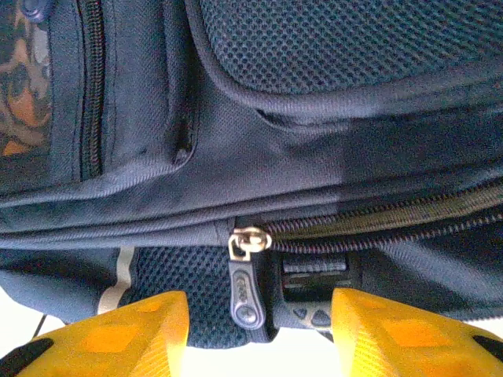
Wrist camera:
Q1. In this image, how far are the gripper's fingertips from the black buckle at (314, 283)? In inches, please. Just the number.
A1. 1.2

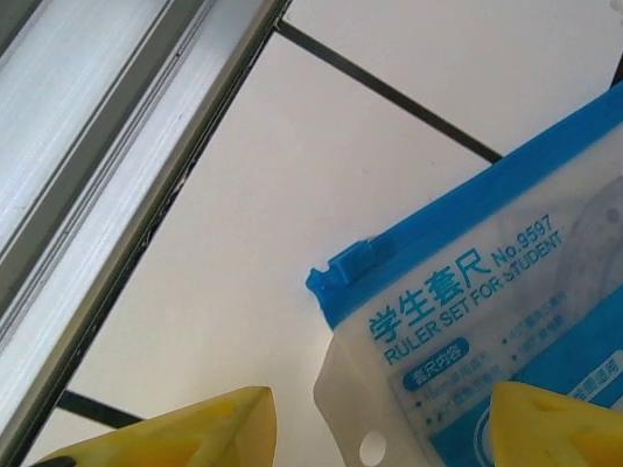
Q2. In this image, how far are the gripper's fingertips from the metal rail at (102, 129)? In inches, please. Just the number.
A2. 3.4

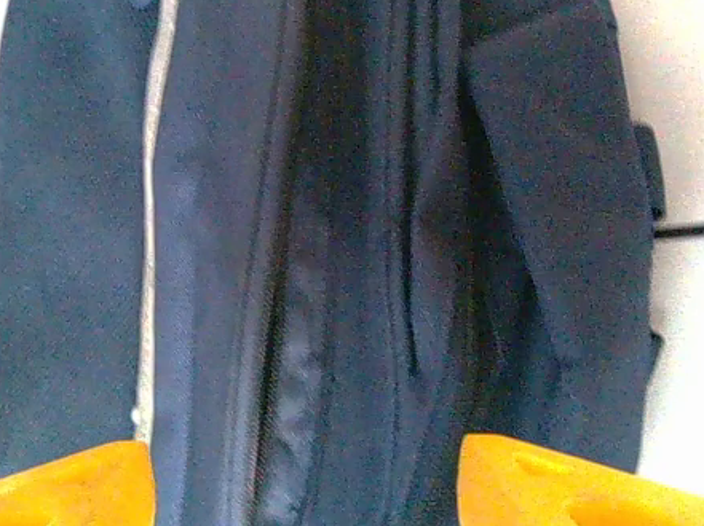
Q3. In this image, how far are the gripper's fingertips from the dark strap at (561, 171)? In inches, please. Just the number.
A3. 4.3

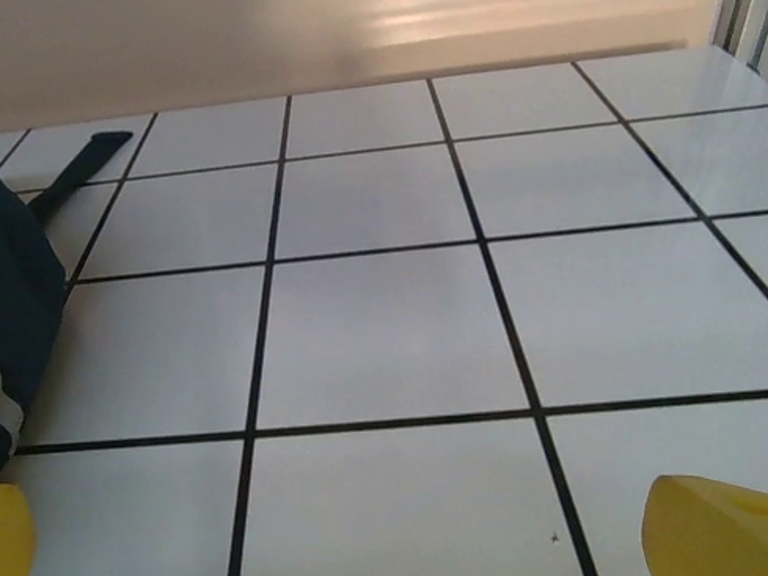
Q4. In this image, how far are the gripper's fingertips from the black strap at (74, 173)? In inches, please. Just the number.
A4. 14.0

